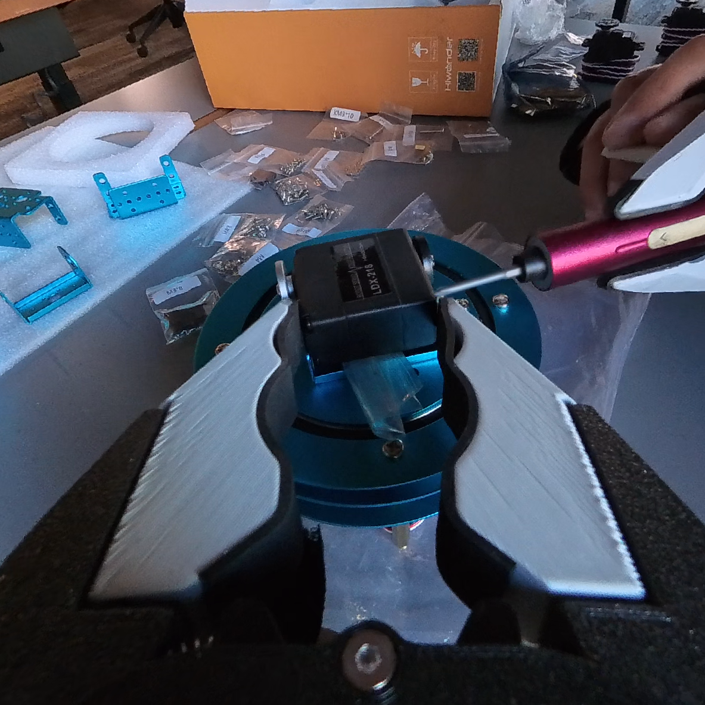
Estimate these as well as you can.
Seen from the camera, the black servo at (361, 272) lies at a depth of 152 mm.
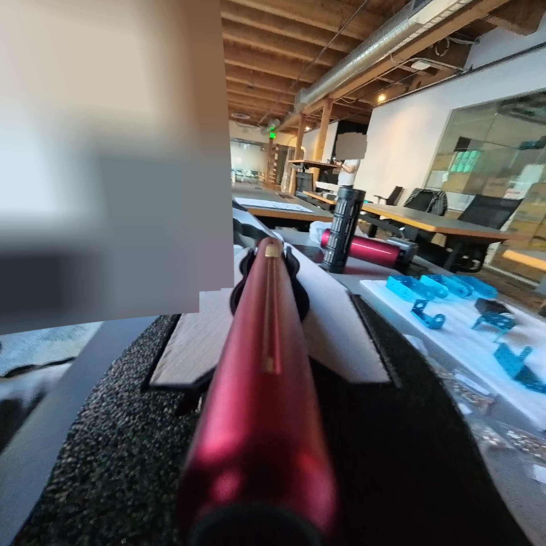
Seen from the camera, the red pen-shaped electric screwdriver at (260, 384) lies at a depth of 52 mm.
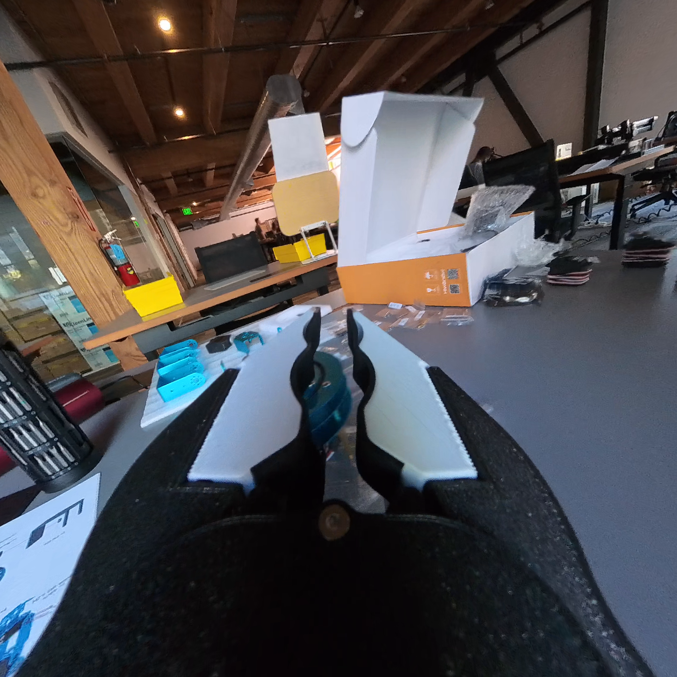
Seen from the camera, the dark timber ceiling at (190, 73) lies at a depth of 4340 mm.
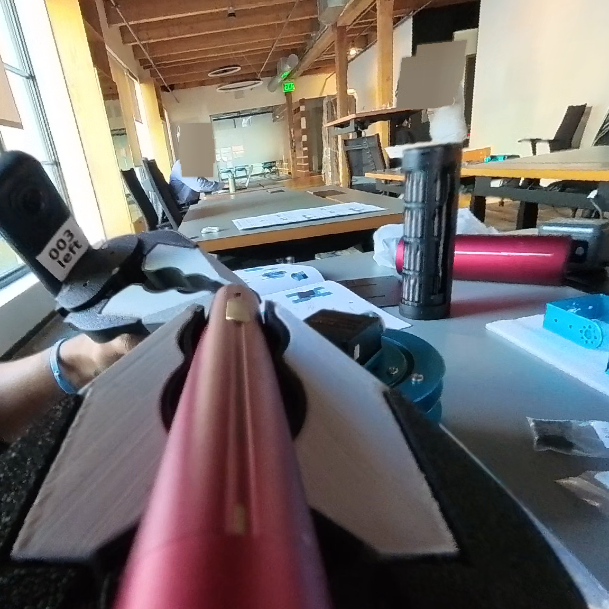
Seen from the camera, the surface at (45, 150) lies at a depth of 4133 mm.
